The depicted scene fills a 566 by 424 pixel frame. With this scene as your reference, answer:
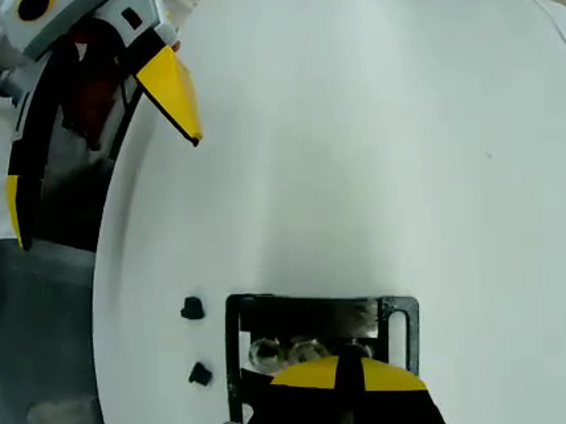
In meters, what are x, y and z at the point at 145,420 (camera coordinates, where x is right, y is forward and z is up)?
(-0.149, 0.193, -0.193)

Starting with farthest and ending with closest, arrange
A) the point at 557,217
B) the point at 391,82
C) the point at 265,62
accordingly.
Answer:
the point at 265,62 → the point at 391,82 → the point at 557,217

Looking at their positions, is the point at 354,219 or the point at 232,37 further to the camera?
the point at 232,37

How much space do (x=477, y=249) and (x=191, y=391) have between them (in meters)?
0.253

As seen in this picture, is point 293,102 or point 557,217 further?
point 293,102

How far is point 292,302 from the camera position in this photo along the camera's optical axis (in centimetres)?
15.0

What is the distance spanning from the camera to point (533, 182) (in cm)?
16.4

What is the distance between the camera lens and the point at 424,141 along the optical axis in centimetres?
20.2

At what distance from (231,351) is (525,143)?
0.994 feet

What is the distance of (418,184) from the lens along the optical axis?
0.632 ft

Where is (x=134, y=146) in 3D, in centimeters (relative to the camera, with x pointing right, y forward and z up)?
(-17.8, 29.3, 7.7)

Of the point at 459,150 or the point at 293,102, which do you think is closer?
the point at 459,150

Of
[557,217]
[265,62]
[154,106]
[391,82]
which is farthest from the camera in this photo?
[154,106]

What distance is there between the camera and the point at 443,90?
21.2 cm

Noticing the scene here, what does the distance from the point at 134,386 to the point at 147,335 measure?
0.060 meters

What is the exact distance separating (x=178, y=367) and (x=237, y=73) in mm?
292

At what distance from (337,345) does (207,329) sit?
0.114 m

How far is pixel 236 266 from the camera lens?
21.1 cm

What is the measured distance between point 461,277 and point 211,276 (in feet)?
0.618

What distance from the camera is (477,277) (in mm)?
159

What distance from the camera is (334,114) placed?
231mm

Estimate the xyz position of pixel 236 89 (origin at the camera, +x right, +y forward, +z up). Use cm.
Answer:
(-5.3, 27.4, 12.7)

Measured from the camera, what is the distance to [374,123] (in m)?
0.218
